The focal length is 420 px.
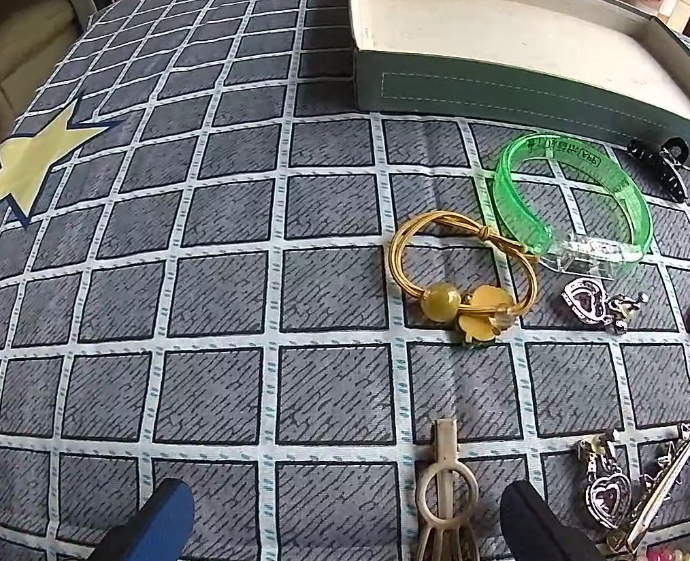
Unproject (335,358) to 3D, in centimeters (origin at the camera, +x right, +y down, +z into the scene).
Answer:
(-0.3, 2.5, 13.6)

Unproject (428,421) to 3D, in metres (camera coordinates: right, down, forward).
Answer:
(0.026, 0.043, 0.124)

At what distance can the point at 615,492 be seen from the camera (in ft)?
0.345

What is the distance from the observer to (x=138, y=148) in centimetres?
19.9

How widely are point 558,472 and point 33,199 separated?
28.4 centimetres

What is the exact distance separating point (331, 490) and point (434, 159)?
143mm

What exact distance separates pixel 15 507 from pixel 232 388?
0.348 ft

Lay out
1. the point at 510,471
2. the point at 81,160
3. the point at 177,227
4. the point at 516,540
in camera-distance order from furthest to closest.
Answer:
the point at 81,160 > the point at 177,227 > the point at 510,471 > the point at 516,540

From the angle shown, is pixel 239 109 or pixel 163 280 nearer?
pixel 163 280

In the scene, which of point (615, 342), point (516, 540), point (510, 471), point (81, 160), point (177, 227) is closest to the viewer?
point (516, 540)

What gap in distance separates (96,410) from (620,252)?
20.8cm

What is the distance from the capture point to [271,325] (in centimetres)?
14.3

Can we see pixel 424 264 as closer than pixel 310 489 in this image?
No

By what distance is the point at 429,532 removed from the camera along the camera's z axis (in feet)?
0.343

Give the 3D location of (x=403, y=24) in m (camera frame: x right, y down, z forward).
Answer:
(0.039, -0.181, 0.253)

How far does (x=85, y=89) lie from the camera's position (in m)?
0.249

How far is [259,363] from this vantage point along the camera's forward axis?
0.445ft

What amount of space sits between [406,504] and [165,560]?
71 mm

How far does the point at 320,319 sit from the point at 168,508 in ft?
0.260

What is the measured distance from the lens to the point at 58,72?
272 mm

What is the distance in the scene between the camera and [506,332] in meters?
0.139

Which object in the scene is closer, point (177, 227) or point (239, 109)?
point (177, 227)

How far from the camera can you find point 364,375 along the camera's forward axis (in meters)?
0.132
